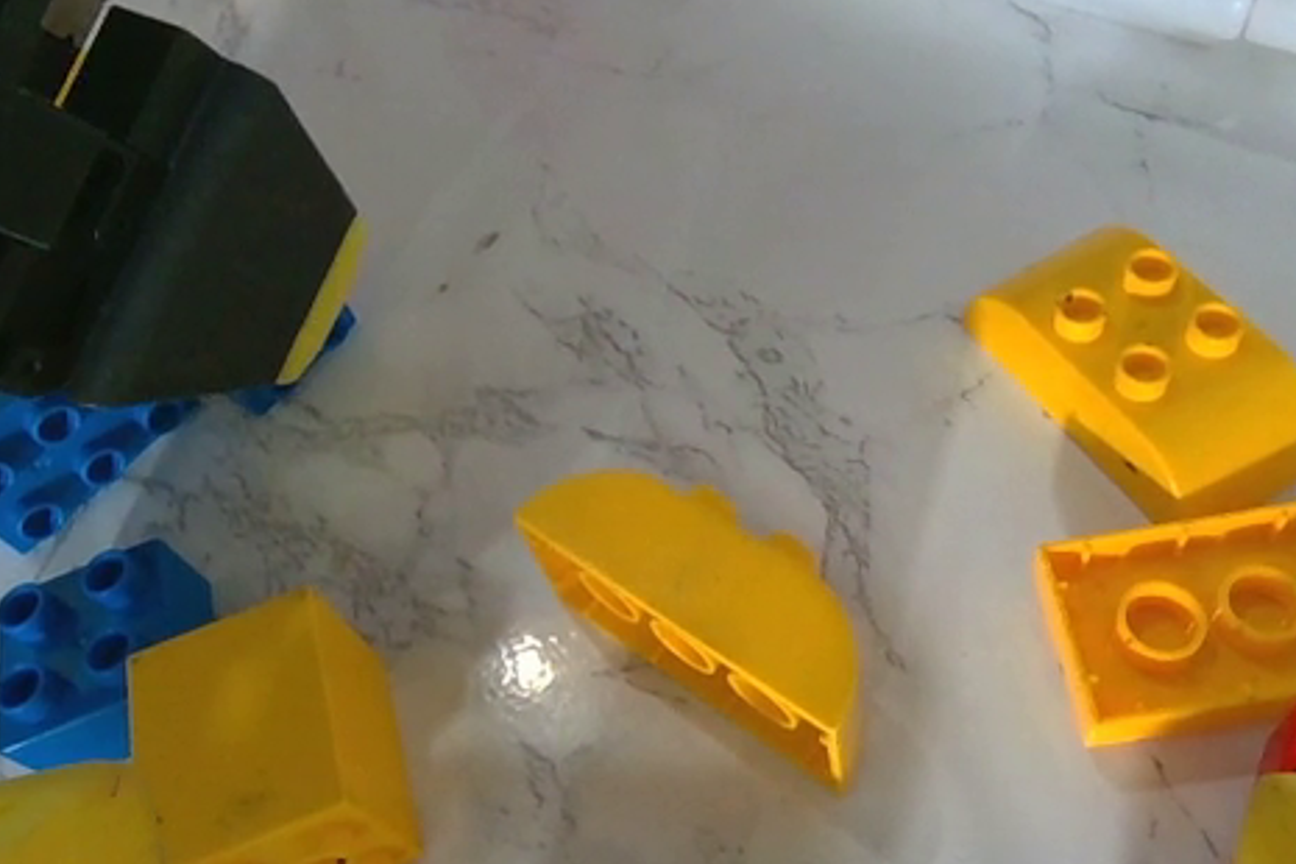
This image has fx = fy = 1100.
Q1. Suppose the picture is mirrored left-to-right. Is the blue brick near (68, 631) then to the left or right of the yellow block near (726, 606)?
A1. right

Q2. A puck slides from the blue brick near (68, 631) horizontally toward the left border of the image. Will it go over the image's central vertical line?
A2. no

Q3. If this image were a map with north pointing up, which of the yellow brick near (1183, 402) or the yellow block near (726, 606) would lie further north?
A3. the yellow brick

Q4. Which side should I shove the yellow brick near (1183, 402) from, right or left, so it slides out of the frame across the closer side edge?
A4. left

